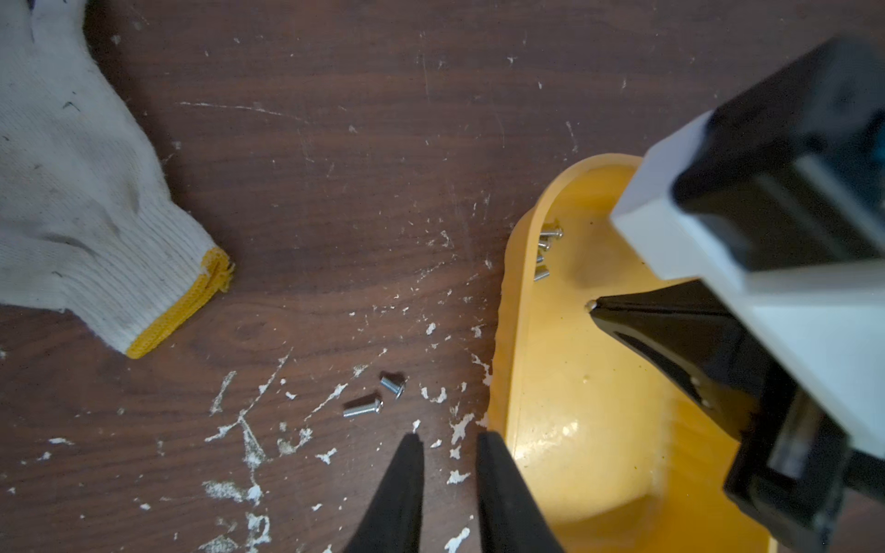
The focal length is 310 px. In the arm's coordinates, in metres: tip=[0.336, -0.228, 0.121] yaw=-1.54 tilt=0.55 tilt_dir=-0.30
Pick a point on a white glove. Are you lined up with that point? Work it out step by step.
White glove: at (106, 252)
Where the gripper would land: (413, 364)
Error right in the image ≈ -0.165 m
Error up in the image ≈ 0.064 m
Image right, in the arm's axes = (cos(yaw), sin(yaw)) = (cos(-1.54), sin(-1.54)) = (0.031, -1.000)
Image up, in the arm's axes = (-sin(yaw), cos(yaw)) = (1.000, 0.031)
Move = error right · image right + error up · image up = -0.165 · (0.031, -1.000) + 0.064 · (1.000, 0.031) = (0.059, 0.167) m
Goal = tip + move = (0.336, -0.228) + (0.059, 0.167) = (0.395, -0.061) m
Distance to move = √(0.059² + 0.167²) = 0.177 m
Lined up (within 0.02 m)? 0.177 ≥ 0.02, so no
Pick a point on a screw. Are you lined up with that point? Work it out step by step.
Screw: at (370, 408)
Where the gripper would land: (413, 364)
Error right in the image ≈ -0.027 m
Error up in the image ≈ -0.023 m
Image right, in the arm's axes = (cos(yaw), sin(yaw)) = (cos(-1.54), sin(-1.54)) = (0.031, -1.000)
Image up, in the arm's axes = (-sin(yaw), cos(yaw)) = (1.000, 0.031)
Move = error right · image right + error up · image up = -0.027 · (0.031, -1.000) + (-0.023) · (1.000, 0.031) = (-0.024, 0.026) m
Goal = tip + move = (0.336, -0.228) + (-0.024, 0.026) = (0.312, -0.202) m
Distance to move = √((-0.024)² + 0.026²) = 0.035 m
Lined up (within 0.02 m)? 0.035 ≥ 0.02, so no
